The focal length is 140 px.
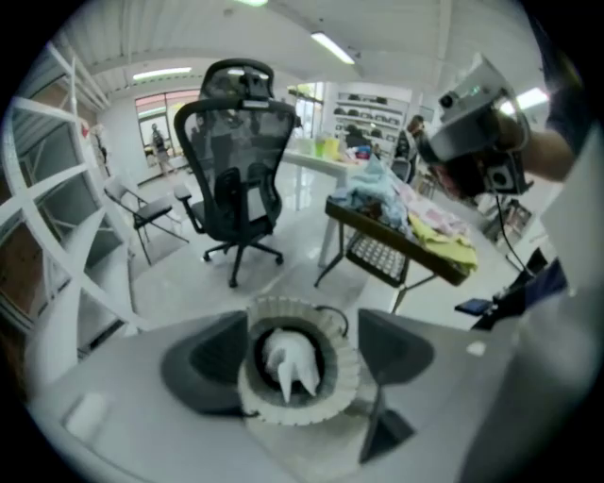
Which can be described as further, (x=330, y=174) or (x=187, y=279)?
(x=187, y=279)

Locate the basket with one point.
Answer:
(344, 363)

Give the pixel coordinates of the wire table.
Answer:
[396,250]

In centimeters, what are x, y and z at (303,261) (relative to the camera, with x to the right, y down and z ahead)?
(-0.6, 16.4, 114.7)

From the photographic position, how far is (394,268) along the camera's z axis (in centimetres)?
72.2

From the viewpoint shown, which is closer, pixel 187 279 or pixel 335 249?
pixel 187 279

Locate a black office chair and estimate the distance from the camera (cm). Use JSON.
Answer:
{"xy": [237, 171], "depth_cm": 56.4}

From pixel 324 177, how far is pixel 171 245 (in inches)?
112.69

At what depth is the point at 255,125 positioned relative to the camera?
44.3cm

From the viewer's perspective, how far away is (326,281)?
1025 millimetres

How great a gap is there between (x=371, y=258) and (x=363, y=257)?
0.163 ft

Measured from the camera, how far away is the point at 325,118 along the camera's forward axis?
10.722ft

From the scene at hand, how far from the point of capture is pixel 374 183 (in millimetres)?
451

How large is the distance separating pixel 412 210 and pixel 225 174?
2.447 ft

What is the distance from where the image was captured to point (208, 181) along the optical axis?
49.2cm

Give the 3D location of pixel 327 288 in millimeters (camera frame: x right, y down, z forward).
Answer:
(164, 334, 982)

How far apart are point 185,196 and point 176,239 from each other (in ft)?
3.137

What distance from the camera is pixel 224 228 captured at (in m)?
0.655

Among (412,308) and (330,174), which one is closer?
(330,174)

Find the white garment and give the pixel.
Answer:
(288, 363)

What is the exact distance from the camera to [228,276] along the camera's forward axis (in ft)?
3.121
